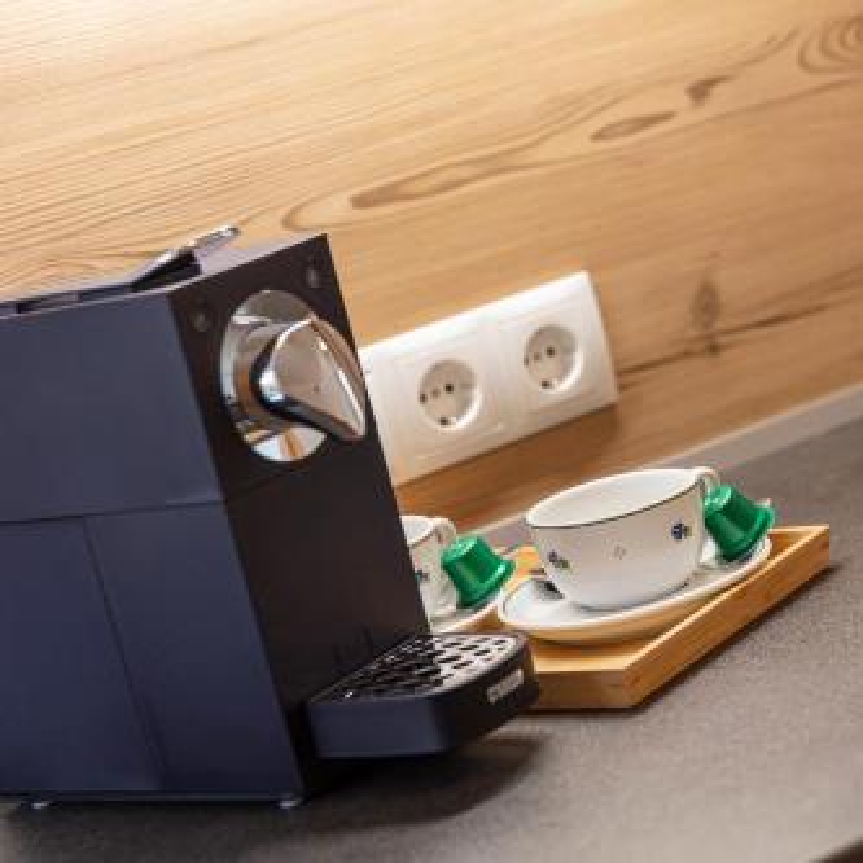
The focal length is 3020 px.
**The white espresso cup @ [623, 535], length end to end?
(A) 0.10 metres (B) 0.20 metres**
A

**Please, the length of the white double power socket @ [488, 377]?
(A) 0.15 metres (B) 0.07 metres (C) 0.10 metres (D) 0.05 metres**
A

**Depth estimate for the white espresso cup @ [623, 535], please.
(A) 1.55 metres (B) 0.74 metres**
A

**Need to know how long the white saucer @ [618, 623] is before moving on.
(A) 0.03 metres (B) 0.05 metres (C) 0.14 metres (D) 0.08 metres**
C

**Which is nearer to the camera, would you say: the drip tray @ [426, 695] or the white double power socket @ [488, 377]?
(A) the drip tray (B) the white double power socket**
A

